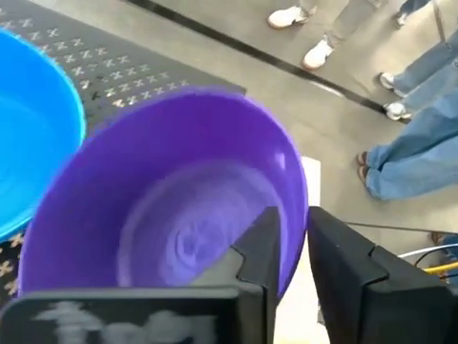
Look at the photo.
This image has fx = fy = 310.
Scanning this image right to left, as in Arabic, would you reach the purple bowl @ (158, 191) before or after the centre?

after

If you stood in front of the camera looking at it, would the purple bowl @ (158, 191) be on your right?

yes

